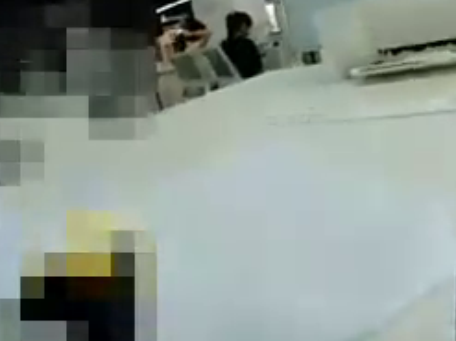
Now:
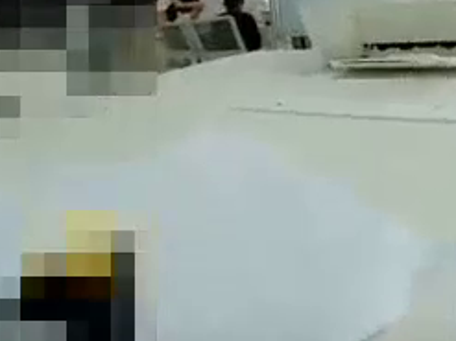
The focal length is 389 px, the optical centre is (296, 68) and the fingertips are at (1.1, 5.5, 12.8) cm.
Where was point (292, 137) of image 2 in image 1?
[320, 143]
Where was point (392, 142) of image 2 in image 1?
[415, 136]
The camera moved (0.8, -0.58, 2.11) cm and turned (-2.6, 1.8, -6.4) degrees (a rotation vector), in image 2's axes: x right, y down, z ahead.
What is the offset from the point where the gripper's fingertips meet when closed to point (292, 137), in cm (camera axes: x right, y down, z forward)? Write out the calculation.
In image 1: (320, 143)
Lens distortion: too large to triangulate
Estimated depth ≈ 36.7 cm
Right of the camera = (x − centre x) × depth / focal length = (292 − 296) × 36.7 / 389 = -0.4 cm
Down from the camera = (y − centre y) × depth / focal length = (137 − 68) × 36.7 / 389 = 6.5 cm
Offset = (right, down, depth) − fingertips = (-0.4, 6.5, 36.7) − (1.1, 5.5, 12.8) = (-1.5, 1.0, 23.9) cm
Would the fingertips close on that exact spot? no
